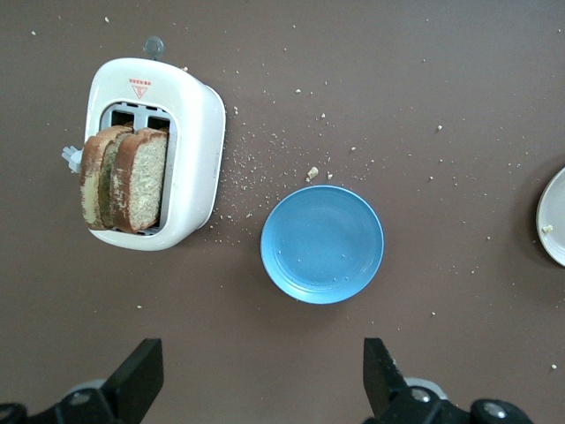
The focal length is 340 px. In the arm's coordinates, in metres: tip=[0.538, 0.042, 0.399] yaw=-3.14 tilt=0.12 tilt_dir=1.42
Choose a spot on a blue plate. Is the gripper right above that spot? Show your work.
Blue plate: pixel (322, 245)
Going straight down, the gripper lands at: (283, 204)
Gap right in the image ≈ 0.063 m
Gap up in the image ≈ -0.071 m
Image right, in the arm's axes = (cos(yaw), sin(yaw)) = (cos(-3.14), sin(-3.14)) = (-1.000, -0.002)
Image up, in the arm's axes = (-sin(yaw), cos(yaw)) = (0.002, -1.000)
Move = gap right × image right + gap up × image up = 0.063 × (-1.000, -0.002) + (-0.071) × (0.002, -1.000) = (-0.063, 0.071) m
Target = tip + move = (0.538, 0.042) + (-0.063, 0.071) = (0.475, 0.113) m
Length of the move = √((-0.063)² + 0.071²) = 0.095 m
Lined up (within 0.02 m)? 0.095 ≥ 0.02, so no
